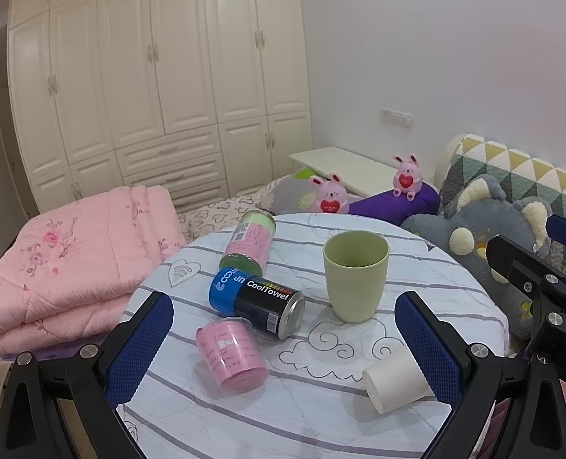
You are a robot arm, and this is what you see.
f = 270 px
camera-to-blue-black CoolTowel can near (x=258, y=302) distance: 302mm
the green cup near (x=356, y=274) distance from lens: 273mm
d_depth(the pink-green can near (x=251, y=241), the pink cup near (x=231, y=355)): 157mm
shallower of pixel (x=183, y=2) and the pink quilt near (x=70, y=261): the pink quilt near (x=70, y=261)
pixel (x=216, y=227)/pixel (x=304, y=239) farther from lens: pixel (x=216, y=227)
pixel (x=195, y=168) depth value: 1896mm
